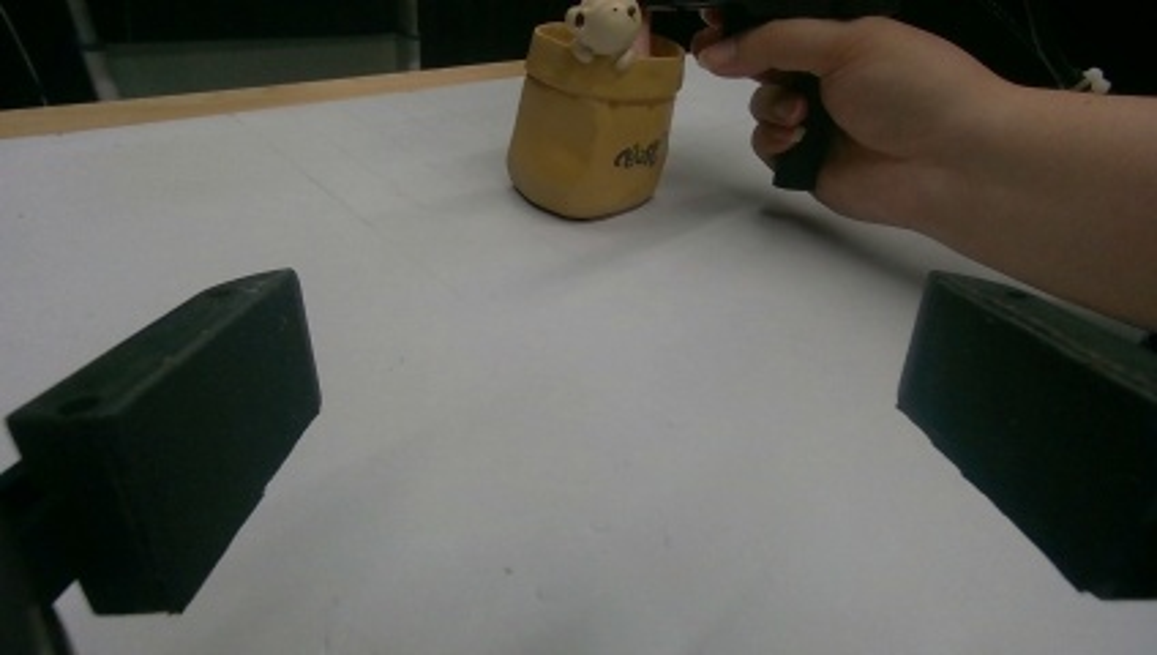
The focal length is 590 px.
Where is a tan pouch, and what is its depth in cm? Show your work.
Pixel: (593, 124)
Opposite edges: (575, 216), (606, 58)
Size in pixels = sqrt((606 - 575)**2 + (216 - 58)**2) = 161 px
Actual size ~ 7.1 cm
Distance = focal length * actual size / size in pixels = 590 * 7.1 / 161 = 26.0 cm
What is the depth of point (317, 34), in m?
1.546
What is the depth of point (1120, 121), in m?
0.221
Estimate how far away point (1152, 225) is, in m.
0.218
